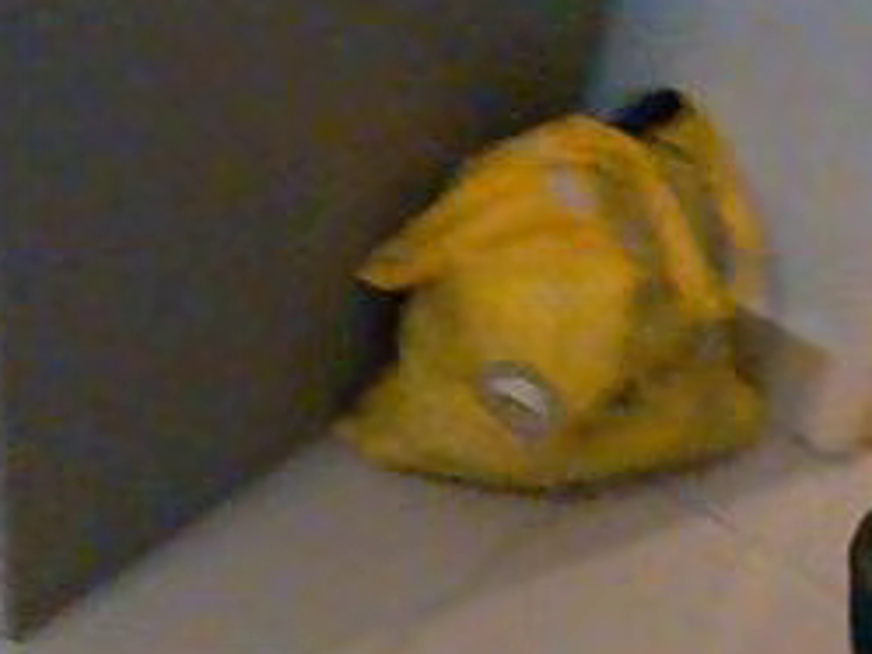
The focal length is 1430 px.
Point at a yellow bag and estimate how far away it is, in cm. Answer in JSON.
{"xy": [579, 278], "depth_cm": 91.1}
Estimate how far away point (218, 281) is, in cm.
88.8
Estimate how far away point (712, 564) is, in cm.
102.6
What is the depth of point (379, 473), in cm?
106.8
